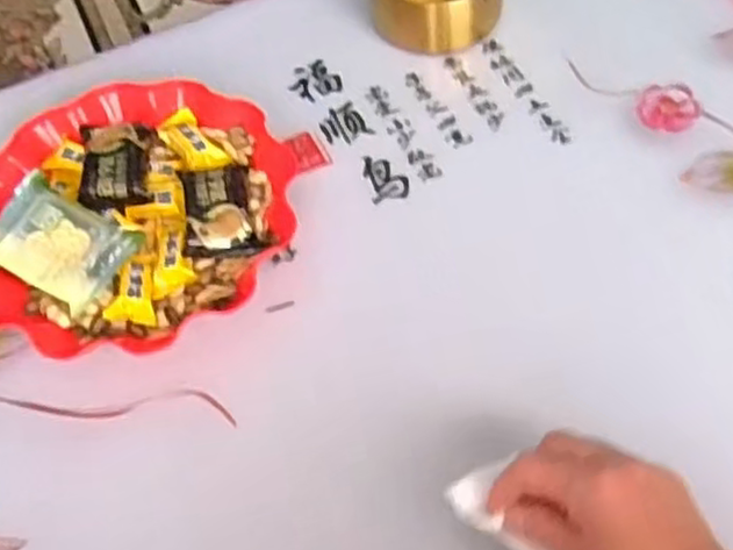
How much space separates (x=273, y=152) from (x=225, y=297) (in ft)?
0.401

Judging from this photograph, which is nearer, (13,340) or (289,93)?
(13,340)

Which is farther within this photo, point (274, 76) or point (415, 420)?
point (274, 76)

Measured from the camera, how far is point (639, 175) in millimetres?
612

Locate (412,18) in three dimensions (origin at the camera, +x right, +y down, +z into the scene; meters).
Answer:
(0.040, -0.219, 0.692)

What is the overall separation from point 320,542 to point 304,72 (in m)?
0.389

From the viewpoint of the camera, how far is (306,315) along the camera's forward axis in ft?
1.926

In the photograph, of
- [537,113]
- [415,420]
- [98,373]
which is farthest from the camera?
[537,113]

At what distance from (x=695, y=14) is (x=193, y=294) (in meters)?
0.500

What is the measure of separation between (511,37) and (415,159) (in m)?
0.156

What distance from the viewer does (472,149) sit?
2.106 ft

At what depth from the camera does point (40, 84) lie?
73.3cm

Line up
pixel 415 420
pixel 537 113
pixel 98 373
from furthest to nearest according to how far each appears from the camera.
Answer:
1. pixel 537 113
2. pixel 415 420
3. pixel 98 373

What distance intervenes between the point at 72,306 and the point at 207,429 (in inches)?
4.93

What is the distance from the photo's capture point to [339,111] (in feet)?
2.210

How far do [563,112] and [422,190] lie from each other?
13.9 cm

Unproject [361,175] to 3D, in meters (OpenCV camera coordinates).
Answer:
(-0.003, -0.079, 0.638)

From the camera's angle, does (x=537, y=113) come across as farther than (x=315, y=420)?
Yes

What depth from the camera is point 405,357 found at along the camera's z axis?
598 millimetres

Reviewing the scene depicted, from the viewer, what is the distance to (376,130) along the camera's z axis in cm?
65.9

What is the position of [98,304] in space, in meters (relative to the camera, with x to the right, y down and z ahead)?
(-0.185, 0.021, 0.566)

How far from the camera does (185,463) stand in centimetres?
55.0

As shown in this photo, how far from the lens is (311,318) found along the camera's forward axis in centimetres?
58.8
